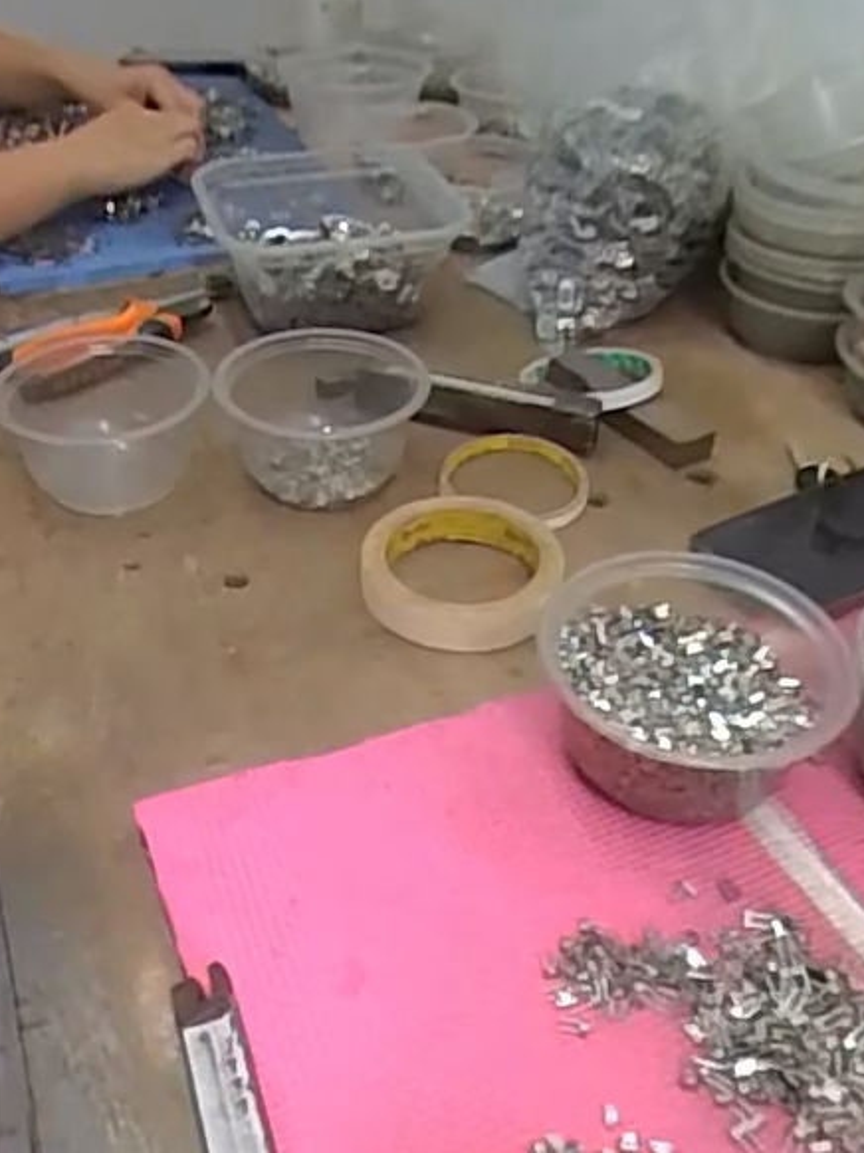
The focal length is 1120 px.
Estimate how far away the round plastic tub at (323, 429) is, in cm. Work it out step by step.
Edges: (212, 391), (430, 391)
Actual size: about 12.3 cm
Size in pixels = 430 - 212 = 218 px
Distance from the camera = focal length * actual size / size in pixels = 1120 * 12.3 / 218 = 63.2 cm
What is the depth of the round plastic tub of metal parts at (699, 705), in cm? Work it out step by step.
Edges: (547, 679), (859, 681)
Actual size: about 12.6 cm
Size in pixels = sqrt((859 - 547)^2 + (681 - 679)^2) = 312 px
Distance from the camera = focal length * actual size / size in pixels = 1120 * 12.6 / 312 = 45.2 cm
